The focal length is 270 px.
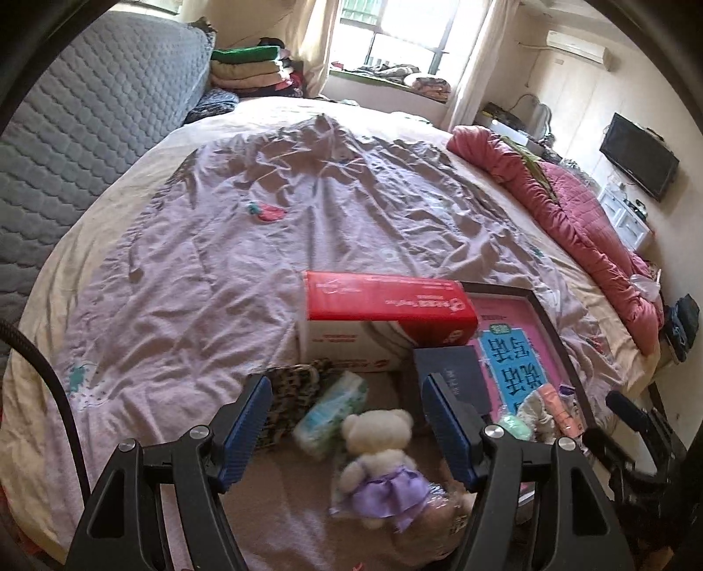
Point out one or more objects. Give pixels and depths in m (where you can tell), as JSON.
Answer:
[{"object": "dark blue box", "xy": [453, 378]}, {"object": "red-and-white tissue box", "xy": [387, 316], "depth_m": 0.237}, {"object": "leopard-print cloth", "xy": [290, 395], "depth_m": 0.196}, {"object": "mint-green tissue packet", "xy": [332, 411], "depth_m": 0.204}, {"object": "purple dress", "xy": [391, 495], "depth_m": 0.161}]

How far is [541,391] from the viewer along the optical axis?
28.8 cm

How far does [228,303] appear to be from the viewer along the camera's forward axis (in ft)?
0.966

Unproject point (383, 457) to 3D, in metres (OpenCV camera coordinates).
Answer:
(0.026, 0.115, 0.182)

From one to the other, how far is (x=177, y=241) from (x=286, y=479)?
34.9 centimetres

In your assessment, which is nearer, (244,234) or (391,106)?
(244,234)

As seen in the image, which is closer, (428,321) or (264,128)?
(428,321)

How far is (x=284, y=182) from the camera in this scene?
1.608ft

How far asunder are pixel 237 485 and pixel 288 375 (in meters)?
0.111

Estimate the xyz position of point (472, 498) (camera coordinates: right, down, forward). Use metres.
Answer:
(0.111, 0.171, 0.177)

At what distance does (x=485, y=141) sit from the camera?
923 mm

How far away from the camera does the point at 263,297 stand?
1.020ft

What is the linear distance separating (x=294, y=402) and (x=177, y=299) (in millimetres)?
199

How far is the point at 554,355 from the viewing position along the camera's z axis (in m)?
0.356

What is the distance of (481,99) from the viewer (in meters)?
2.153

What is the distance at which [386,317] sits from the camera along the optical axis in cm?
23.6

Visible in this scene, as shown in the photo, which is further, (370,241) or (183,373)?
(370,241)

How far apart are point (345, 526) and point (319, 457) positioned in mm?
70
